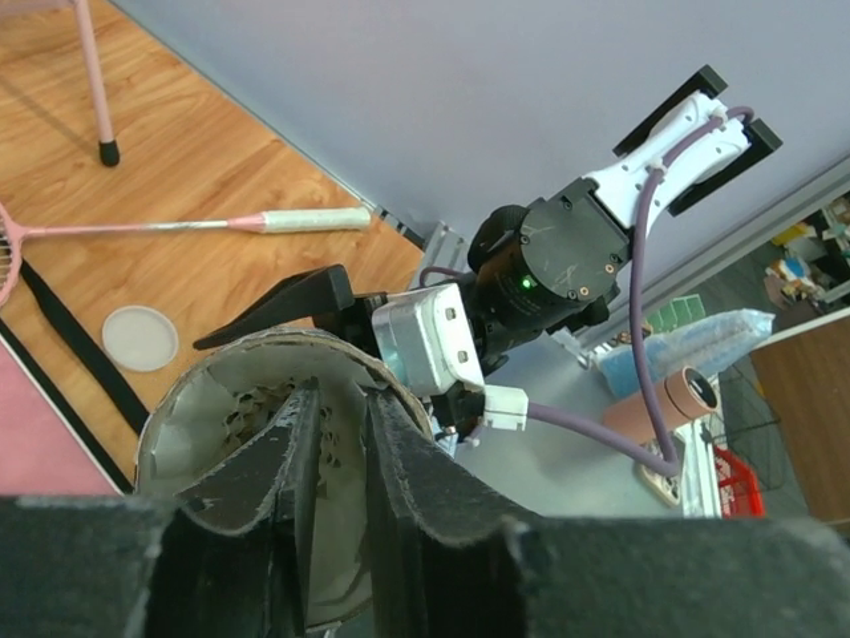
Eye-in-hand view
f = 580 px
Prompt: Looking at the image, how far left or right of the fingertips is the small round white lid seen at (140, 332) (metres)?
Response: 0.187 metres to the left.

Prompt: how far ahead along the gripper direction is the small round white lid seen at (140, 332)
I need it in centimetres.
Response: Around 23.8 centimetres to go.

